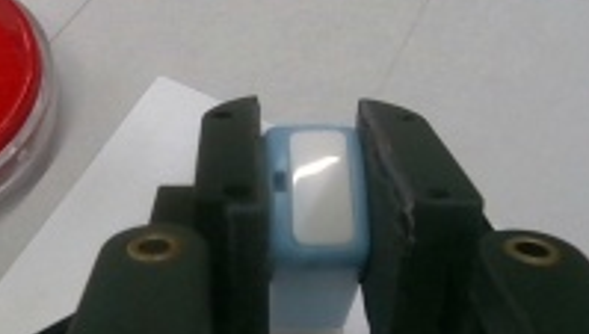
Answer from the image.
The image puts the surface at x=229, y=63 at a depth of 18.9 centimetres.
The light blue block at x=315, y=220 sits 10.0 centimetres from the camera.
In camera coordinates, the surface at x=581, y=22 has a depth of 22.0 centimetres.
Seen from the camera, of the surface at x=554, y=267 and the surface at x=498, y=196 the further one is the surface at x=498, y=196.
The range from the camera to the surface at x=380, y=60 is 19.8 centimetres.
